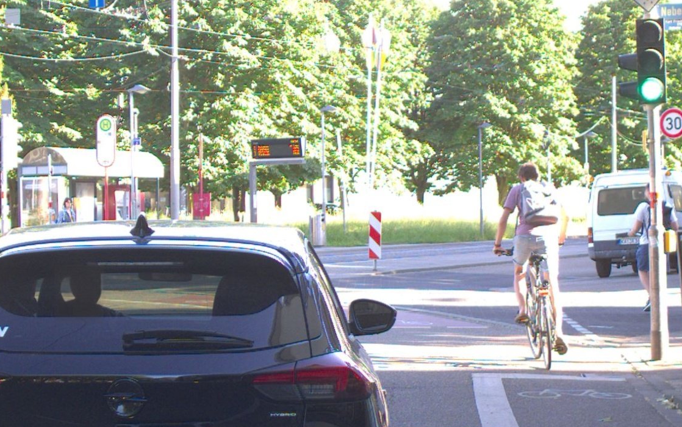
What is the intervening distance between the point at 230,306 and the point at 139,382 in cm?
47

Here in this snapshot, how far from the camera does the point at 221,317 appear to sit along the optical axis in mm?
6591

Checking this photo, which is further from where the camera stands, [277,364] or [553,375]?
[553,375]

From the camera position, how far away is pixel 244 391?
6388 millimetres

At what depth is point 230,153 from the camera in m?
75.9

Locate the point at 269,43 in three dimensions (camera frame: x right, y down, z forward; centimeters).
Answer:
(-257, -605, 7485)

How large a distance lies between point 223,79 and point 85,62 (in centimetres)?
551

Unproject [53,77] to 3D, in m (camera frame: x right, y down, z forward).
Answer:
(-10.69, -5.05, 77.72)

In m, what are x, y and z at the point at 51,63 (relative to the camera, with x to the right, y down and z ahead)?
(-10.51, -5.39, 75.76)

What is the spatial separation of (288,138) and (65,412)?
230 ft

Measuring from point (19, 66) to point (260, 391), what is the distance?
58513 millimetres

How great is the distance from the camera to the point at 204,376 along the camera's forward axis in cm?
652

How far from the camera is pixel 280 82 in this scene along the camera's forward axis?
7690 cm

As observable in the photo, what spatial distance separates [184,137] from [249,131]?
7.71 feet

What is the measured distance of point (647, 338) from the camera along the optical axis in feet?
78.0

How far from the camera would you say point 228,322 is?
6.84 m

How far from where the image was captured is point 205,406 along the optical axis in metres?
6.54

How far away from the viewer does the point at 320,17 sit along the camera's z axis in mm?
75239

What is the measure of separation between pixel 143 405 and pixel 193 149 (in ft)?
194
